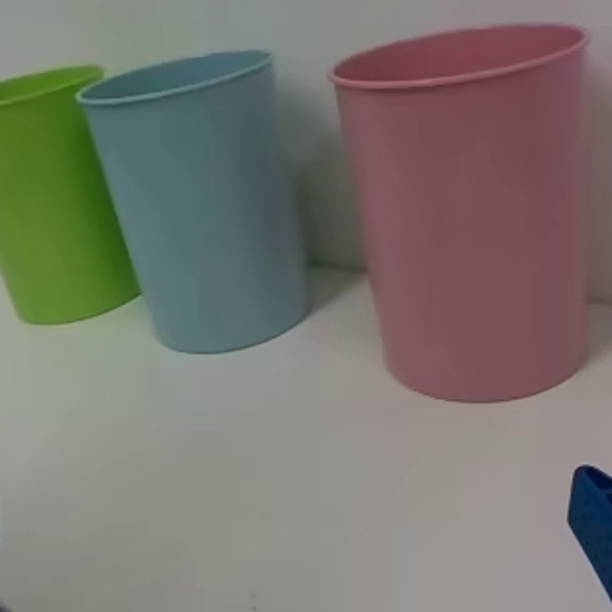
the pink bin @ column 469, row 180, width I'd put it at 0.143 metres.
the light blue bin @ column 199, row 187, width I'd put it at 0.143 metres.
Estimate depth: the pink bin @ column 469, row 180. About 0.456 metres from the camera.
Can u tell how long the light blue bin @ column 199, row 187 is 0.266 metres.
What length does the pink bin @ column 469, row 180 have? About 0.266 metres, I think.
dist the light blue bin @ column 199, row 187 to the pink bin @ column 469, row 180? About 0.221 metres, straight-line.
